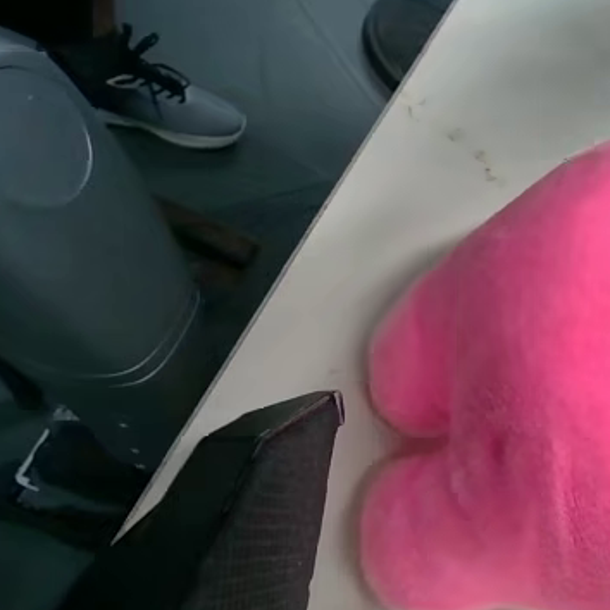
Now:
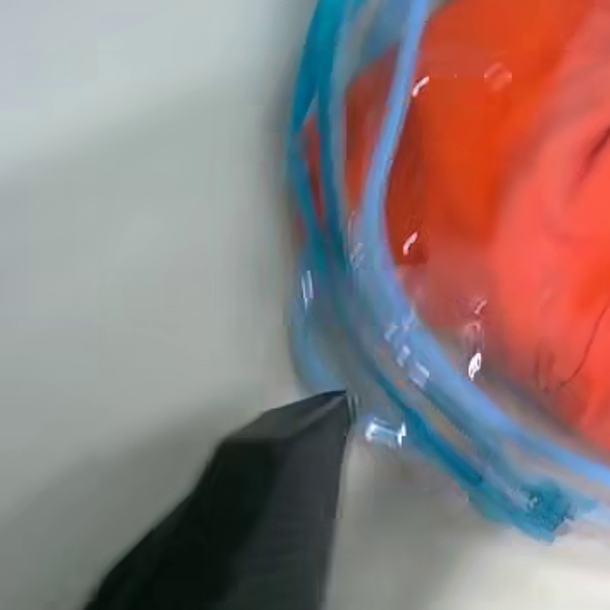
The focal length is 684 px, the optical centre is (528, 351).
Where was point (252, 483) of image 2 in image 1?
on the gripper
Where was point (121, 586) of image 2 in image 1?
on the gripper
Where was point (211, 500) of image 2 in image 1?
on the gripper
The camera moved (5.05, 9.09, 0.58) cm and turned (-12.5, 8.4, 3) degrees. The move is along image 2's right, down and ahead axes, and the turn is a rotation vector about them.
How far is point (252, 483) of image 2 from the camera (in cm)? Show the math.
In image 1: it moves with the camera, so can't triangulate
Depth by eye ≈ 6.9 cm
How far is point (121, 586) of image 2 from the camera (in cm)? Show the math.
In image 1: it moves with the camera, so can't triangulate
Depth by eye ≈ 6.2 cm
